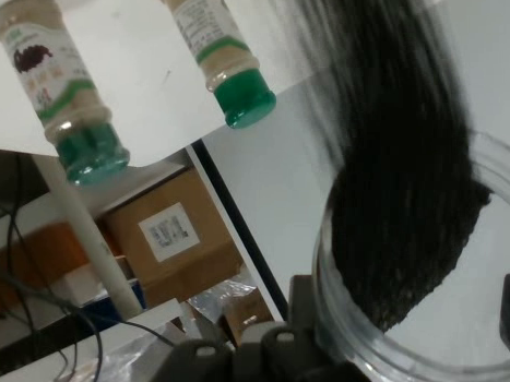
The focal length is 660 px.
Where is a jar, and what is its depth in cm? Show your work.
Pixel: (28, 23)
Endpoints: (32, 102), (89, 74)
Size in pixels = √((89 - 32)² + (102 - 74)²) = 64 px
True size ≈ 3.4 cm
Depth = focal length · true size / size in pixels = 660 · 3.4 / 64 = 35.1 cm
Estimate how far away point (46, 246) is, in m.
1.22
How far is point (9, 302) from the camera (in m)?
1.22
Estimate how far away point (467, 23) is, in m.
0.94
